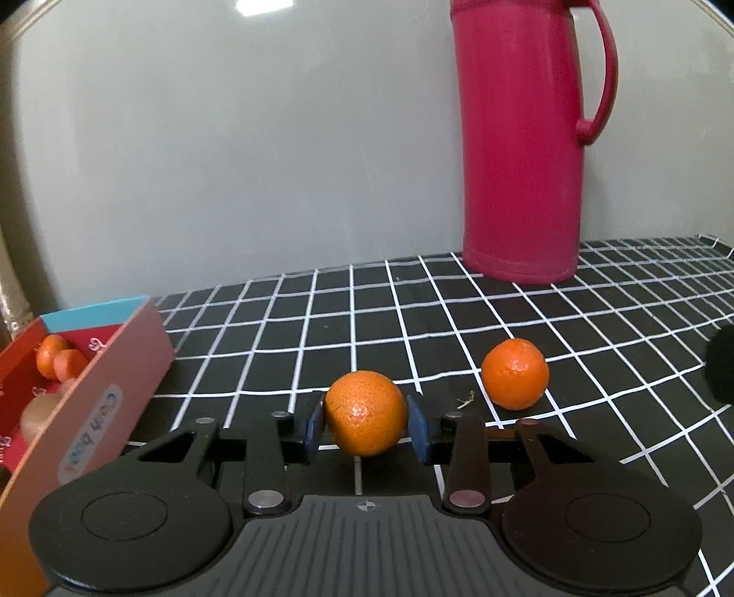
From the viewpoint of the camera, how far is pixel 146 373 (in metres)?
0.21

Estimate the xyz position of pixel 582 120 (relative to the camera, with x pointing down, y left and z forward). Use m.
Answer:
(-0.176, -0.194, 0.225)

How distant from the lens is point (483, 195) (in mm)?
298

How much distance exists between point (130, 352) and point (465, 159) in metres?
0.33

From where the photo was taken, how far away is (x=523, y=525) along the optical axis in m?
0.05

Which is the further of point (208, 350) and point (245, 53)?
point (245, 53)

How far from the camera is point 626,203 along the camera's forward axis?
38.8 centimetres

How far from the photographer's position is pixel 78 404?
0.13m

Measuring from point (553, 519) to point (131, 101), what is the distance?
51.3 cm

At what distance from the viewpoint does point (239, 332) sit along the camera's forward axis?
28.1cm

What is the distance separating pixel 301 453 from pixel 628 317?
289 millimetres

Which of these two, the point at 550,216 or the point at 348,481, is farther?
the point at 550,216

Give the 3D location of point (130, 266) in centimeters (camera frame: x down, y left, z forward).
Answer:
(-7.1, 33.2, 39.7)

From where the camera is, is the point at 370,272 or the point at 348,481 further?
the point at 370,272

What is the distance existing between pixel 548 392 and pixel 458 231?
26.3 centimetres

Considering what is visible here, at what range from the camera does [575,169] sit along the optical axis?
25.3 cm

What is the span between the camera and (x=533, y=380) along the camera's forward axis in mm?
162

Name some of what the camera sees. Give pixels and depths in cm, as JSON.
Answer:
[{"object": "desk", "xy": [597, 322], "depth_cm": 23.8}, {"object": "tall pink flask", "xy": [523, 146], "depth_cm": 25.0}, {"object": "box", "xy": [91, 404], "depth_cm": 14.4}]
